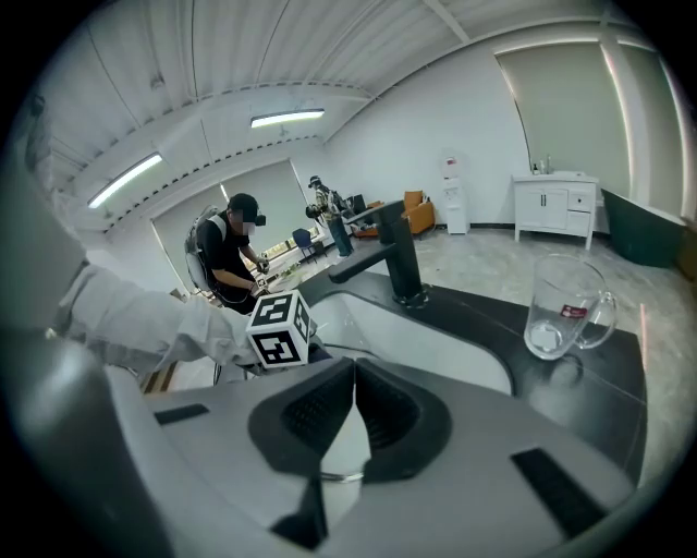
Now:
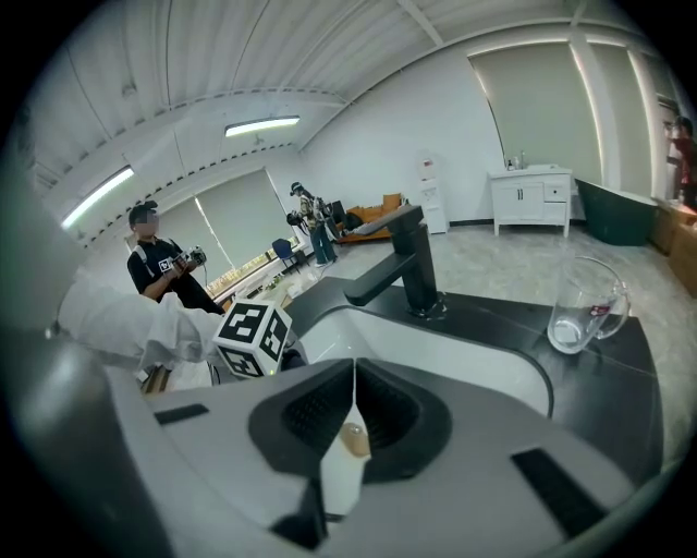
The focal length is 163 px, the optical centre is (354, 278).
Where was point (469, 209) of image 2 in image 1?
[491, 212]
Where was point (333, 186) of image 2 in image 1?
[357, 180]
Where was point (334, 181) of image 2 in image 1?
[358, 174]
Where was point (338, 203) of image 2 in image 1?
[359, 197]
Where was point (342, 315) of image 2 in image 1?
[337, 300]
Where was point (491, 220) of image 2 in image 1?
[513, 225]
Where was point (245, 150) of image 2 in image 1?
[271, 141]
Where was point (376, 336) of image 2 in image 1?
[365, 320]
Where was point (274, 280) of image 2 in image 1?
[291, 267]
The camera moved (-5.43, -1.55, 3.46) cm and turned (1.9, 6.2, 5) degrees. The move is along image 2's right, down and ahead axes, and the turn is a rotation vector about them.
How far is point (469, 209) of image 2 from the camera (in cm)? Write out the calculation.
Same point in image 1: (491, 212)
Lens distortion: too large to triangulate
Depth ≈ 218.8 cm
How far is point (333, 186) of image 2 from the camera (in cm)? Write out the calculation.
Same point in image 1: (357, 180)
Lens distortion: too large to triangulate
Depth ≈ 365.2 cm
